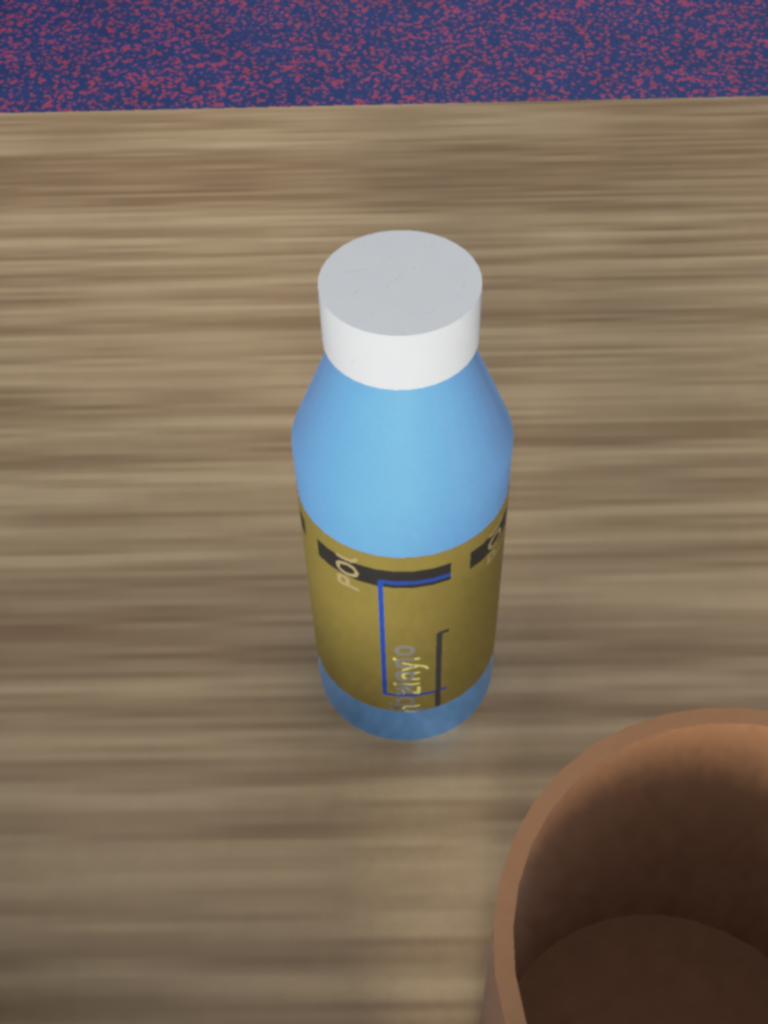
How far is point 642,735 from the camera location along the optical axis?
193 millimetres

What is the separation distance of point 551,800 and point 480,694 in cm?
11.2

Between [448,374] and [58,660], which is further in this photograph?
[58,660]

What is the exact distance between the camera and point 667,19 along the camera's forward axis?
1.818 meters

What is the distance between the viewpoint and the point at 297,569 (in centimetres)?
33.2

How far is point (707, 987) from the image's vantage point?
251 mm

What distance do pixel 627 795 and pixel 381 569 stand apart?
67 millimetres

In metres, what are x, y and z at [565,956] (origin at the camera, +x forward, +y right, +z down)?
(0.256, 0.040, 0.099)

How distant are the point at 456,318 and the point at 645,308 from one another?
21.5cm

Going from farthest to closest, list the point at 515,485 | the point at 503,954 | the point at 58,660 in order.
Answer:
the point at 515,485 → the point at 58,660 → the point at 503,954

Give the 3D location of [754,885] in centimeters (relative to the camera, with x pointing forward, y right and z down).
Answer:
(23.8, 7.7, 7.7)

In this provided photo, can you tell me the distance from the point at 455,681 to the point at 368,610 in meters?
0.039

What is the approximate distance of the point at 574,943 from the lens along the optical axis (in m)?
0.258

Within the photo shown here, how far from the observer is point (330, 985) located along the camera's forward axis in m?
0.257

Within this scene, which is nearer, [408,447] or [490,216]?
[408,447]

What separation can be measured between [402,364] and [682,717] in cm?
7.8

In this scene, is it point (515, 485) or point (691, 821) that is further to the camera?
point (515, 485)

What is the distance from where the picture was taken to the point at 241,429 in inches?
14.47

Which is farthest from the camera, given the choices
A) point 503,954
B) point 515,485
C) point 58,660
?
point 515,485

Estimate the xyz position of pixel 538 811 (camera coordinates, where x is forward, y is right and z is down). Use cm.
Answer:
(18.5, 2.5, 4.8)

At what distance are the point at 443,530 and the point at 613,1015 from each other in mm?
113

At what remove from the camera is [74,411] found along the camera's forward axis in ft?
1.229

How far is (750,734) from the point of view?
7.73 inches
